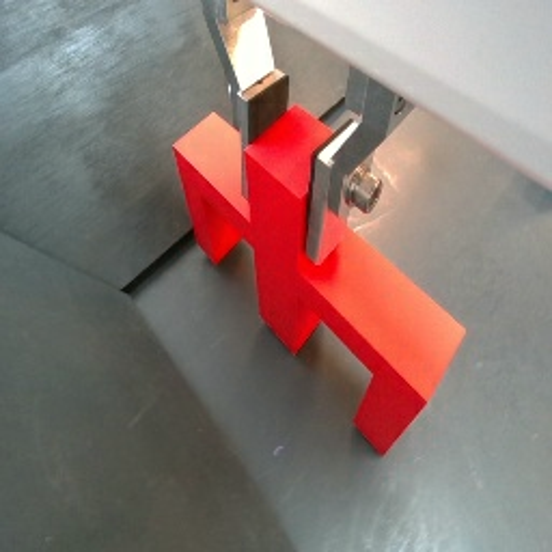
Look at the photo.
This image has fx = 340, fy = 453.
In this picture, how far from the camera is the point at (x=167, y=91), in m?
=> 0.237m
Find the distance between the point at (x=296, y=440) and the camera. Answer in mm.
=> 186mm
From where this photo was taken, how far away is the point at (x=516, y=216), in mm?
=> 247mm
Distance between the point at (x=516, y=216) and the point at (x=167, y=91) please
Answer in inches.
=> 10.4in
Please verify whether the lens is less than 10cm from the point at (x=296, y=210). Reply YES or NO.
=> NO
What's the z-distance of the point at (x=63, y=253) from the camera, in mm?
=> 211mm
